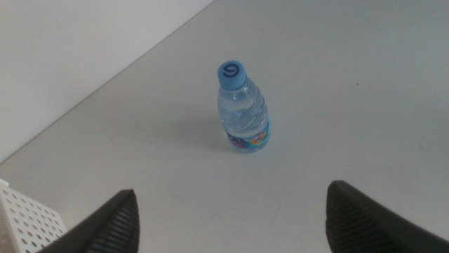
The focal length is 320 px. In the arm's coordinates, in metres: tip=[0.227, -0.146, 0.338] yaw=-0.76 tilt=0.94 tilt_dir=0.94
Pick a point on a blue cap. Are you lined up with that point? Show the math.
Blue cap: pixel (231, 72)
Spot straight below the gripper: below the image
Error right in the image ≈ -0.020 m
Error up in the image ≈ 0.200 m
Image right, in the arm's axes = (cos(yaw), sin(yaw)) = (cos(-0.76), sin(-0.76)) = (0.725, -0.689)
Image up, in the arm's axes = (-sin(yaw), cos(yaw)) = (0.689, 0.725)
Move = error right * image right + error up * image up = -0.020 * (0.725, -0.689) + 0.200 * (0.689, 0.725) = (0.123, 0.159) m
Target = tip + move = (0.227, -0.146) + (0.123, 0.159) = (0.350, 0.013) m
Length of the move = sqrt(0.123^2 + 0.159^2) = 0.201 m
Lined up (within 0.02 m)? 0.201 >= 0.02, so no
